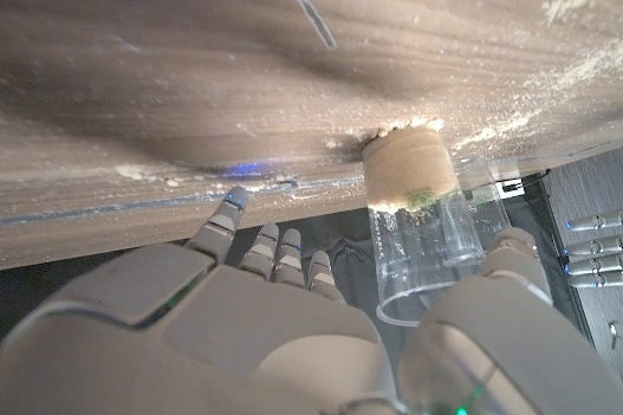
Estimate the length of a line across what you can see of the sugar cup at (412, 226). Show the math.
Real size ≈ 6.8 cm
Edge pixels: (372, 230), (473, 221)
Apparent size = √((473 - 372)² + (230 - 221)²) = 101 px
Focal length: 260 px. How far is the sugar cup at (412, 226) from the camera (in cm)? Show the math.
Depth = focal length × real size / apparent size = 260 × 6.8 / 101 = 17.5 cm
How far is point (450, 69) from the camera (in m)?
0.130
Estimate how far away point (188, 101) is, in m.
0.109
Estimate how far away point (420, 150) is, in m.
0.181
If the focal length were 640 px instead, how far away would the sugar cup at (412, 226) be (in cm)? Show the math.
Depth = focal length × real size / apparent size = 640 × 6.8 / 101 = 43.1 cm
